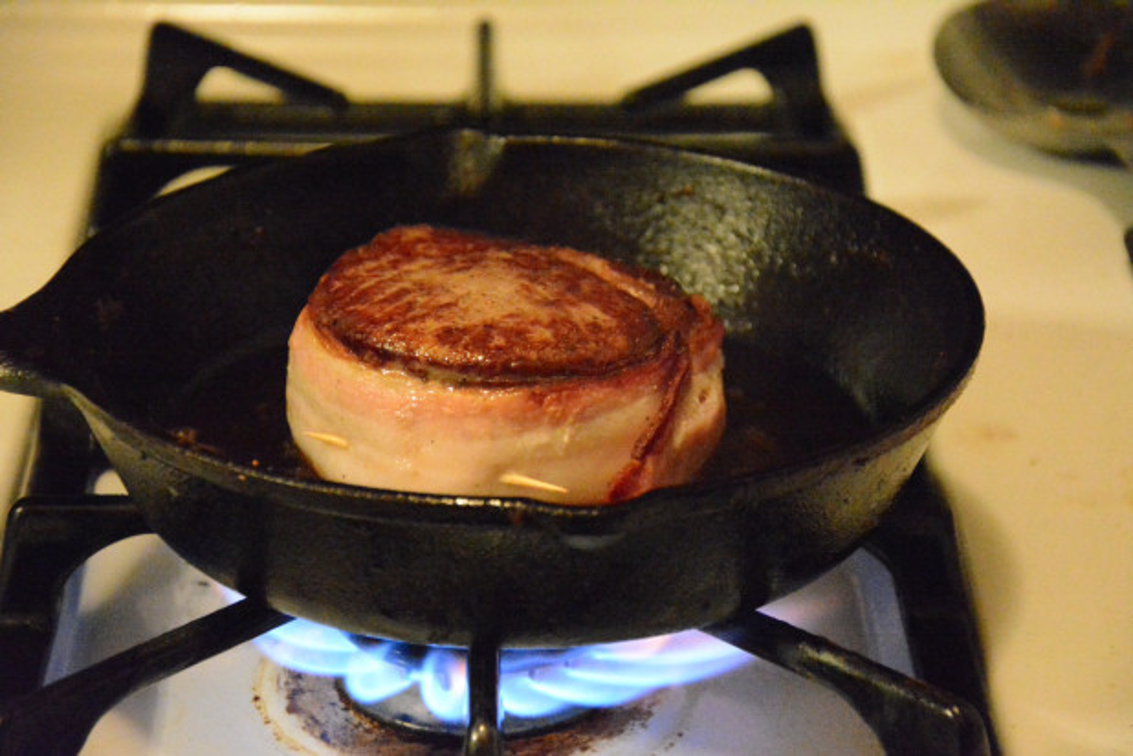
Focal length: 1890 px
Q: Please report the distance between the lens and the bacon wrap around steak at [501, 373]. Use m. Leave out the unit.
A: 0.436
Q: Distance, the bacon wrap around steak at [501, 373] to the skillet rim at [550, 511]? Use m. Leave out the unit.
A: 0.072
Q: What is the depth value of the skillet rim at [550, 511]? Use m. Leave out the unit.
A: 0.371
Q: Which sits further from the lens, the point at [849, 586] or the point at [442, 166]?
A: point at [442, 166]
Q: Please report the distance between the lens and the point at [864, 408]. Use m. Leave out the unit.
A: 0.522
